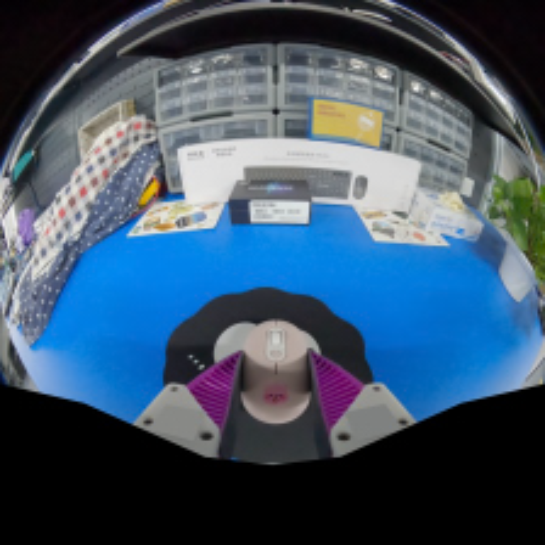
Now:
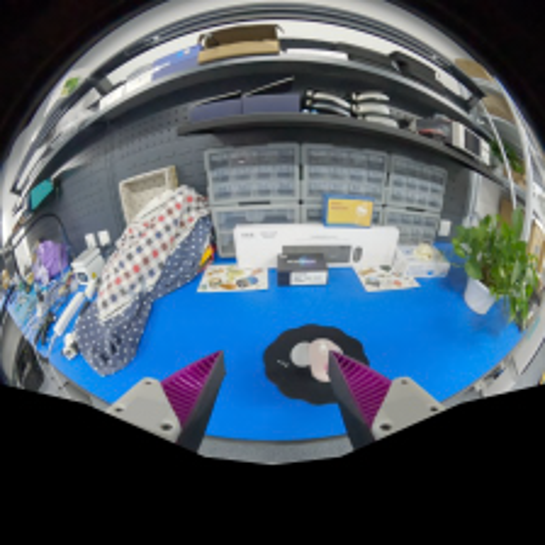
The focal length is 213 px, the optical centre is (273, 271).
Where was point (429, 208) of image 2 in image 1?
[455, 149]
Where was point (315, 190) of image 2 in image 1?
[296, 96]
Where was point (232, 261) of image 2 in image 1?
[182, 196]
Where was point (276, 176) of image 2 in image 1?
[240, 80]
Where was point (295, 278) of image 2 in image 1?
[257, 211]
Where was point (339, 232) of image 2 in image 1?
[332, 149]
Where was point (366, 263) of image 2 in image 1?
[372, 203]
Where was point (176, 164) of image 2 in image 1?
[135, 97]
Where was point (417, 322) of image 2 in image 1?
[452, 301]
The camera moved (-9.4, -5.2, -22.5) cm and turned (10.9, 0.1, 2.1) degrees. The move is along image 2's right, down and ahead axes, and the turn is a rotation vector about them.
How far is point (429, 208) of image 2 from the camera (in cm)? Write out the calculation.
In image 1: (455, 149)
Lens distortion: too large to triangulate
Estimated depth ≈ 62.0 cm
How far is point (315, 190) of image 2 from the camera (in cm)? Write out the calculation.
In image 1: (296, 96)
Lens distortion: too large to triangulate
Estimated depth ≈ 62.4 cm
